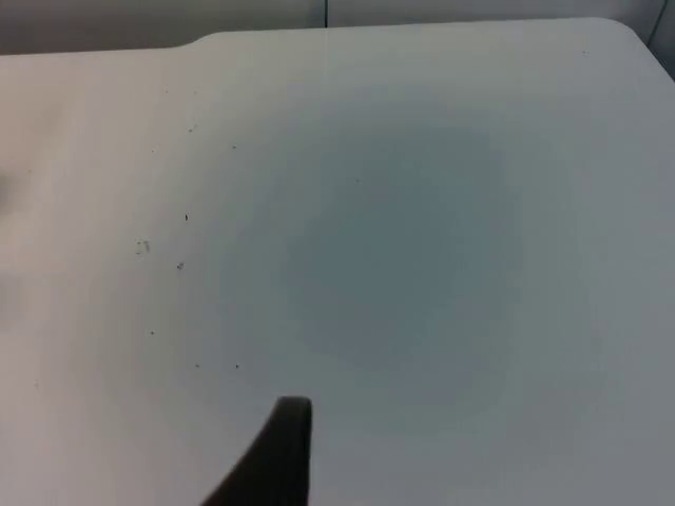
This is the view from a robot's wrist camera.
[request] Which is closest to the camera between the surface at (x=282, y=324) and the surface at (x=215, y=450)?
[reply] surface at (x=215, y=450)
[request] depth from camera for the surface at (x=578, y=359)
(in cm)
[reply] 45.4
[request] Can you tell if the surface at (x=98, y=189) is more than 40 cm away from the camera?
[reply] Yep
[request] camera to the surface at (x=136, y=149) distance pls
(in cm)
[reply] 59.7
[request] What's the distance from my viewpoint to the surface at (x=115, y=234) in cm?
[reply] 52.5
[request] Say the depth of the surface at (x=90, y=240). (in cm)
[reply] 52.1
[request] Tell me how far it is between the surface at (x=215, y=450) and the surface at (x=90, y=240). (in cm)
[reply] 21.7
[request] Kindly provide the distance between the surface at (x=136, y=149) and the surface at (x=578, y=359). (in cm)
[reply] 42.0
